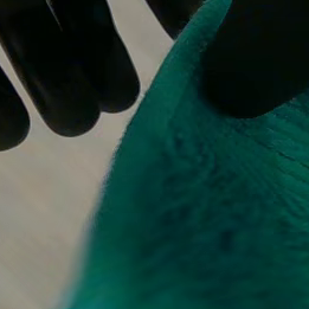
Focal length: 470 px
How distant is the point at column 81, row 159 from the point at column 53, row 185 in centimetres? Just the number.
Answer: 4.9
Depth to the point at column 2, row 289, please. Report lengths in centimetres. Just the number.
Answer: 60.4
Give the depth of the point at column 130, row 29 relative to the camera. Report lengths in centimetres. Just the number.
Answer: 61.0
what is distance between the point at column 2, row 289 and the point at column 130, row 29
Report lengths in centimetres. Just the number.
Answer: 38.3
